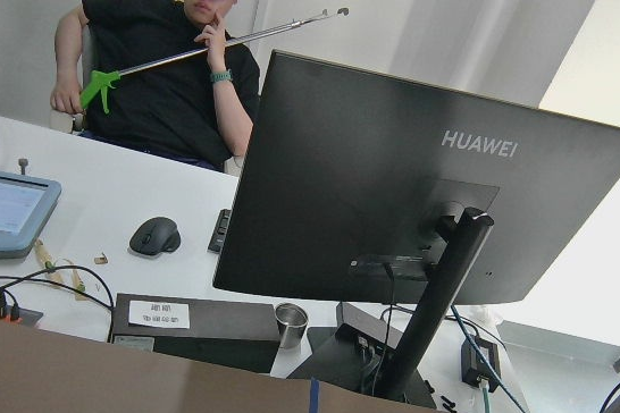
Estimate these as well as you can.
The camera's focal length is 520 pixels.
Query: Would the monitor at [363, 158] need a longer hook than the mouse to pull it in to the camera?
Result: No
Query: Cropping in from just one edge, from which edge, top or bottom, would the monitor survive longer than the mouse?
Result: Bottom
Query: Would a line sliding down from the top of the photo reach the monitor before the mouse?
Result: Yes
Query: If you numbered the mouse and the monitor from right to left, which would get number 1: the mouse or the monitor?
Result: The monitor
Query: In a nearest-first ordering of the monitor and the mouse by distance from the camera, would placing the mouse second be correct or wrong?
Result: Correct
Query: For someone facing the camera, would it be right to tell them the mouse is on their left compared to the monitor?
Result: No
